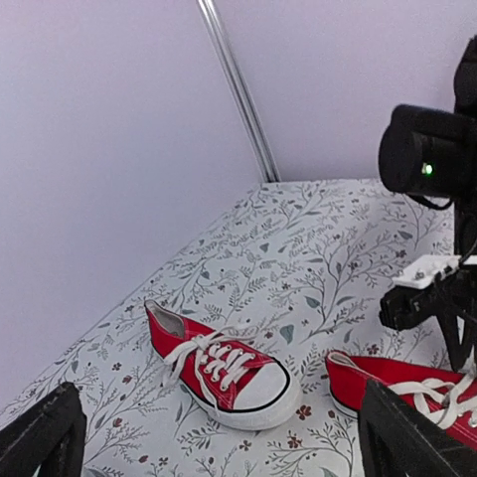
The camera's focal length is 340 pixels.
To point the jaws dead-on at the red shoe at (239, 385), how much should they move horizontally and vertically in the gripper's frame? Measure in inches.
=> The gripper should go 0.7 in right and 7.4 in down.
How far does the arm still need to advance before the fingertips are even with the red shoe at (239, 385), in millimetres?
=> Something like 161 mm.
